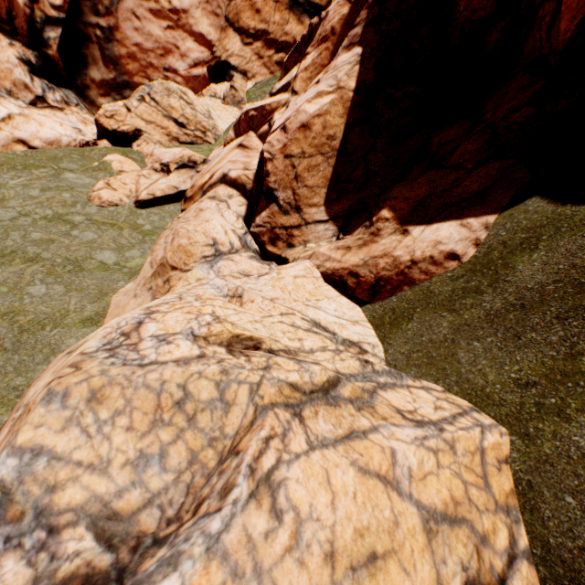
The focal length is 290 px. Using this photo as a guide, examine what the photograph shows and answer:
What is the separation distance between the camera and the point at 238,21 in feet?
104

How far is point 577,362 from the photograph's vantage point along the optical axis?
5539 mm

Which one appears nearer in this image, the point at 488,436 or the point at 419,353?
the point at 488,436

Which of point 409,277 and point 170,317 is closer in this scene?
point 170,317

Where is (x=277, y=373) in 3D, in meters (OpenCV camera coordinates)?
(-0.26, 1.42, 5.12)

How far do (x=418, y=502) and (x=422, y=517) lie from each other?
0.60 feet

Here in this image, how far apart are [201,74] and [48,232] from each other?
28.0m

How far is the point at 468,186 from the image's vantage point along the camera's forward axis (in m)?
8.76

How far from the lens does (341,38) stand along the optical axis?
15273mm

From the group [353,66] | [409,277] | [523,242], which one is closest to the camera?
[523,242]

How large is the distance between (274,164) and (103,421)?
11.3 m

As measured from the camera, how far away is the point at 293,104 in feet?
45.3

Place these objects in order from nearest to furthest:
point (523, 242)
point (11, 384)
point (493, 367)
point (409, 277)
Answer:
1. point (493, 367)
2. point (523, 242)
3. point (409, 277)
4. point (11, 384)

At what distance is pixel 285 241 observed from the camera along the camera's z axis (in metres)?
12.5

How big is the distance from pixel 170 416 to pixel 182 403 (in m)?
0.23

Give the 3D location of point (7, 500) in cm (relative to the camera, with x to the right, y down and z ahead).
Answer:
(-342, 250, 352)

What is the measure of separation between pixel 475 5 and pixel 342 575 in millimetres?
16577

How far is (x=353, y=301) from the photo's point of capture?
10.0 metres

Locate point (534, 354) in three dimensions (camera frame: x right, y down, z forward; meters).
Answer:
(4.99, 1.27, 6.04)

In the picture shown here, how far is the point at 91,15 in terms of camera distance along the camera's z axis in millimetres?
27250

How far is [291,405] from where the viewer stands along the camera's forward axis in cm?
474

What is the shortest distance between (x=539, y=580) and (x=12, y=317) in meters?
17.4

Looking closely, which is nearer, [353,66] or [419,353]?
[419,353]
